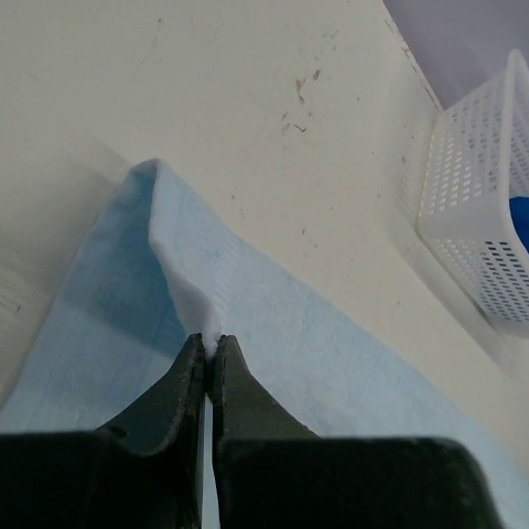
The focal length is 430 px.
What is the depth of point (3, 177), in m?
0.204
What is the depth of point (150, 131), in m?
0.264
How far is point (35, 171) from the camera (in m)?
0.215
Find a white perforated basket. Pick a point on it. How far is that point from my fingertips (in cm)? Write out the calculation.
Where the fingertips would meet: at (215, 339), depth ≈ 14.8 cm
White perforated basket: at (495, 148), depth ≈ 42.3 cm
Ahead = object depth − fingertip depth = 42.3 − 14.8 = 27.5 cm
Right of the fingertips ≈ 26.2 cm
Down from the fingertips ≈ -14.3 cm
Distance = √(ahead² + right² + down²) = √(27.5² + 26.2² + (-14.3)²) = 40.6 cm
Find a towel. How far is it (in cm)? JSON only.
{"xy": [160, 272], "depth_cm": 25.2}
